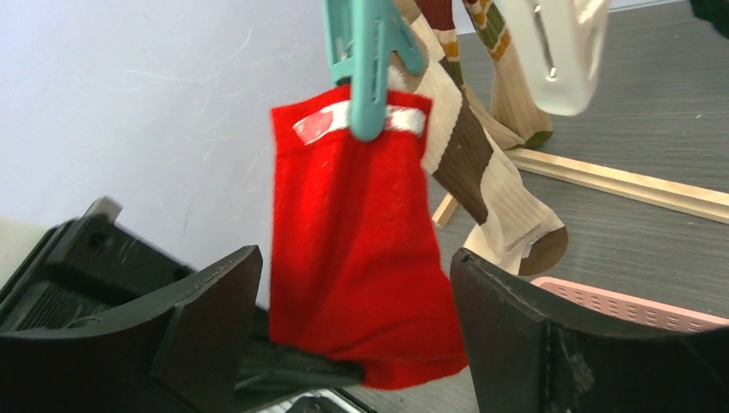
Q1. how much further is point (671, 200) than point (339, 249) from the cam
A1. about 27.2 cm

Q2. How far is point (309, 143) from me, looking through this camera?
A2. about 12.9 cm

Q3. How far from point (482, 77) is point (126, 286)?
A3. about 68.7 cm

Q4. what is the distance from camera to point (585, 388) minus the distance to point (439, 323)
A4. about -8.8 cm

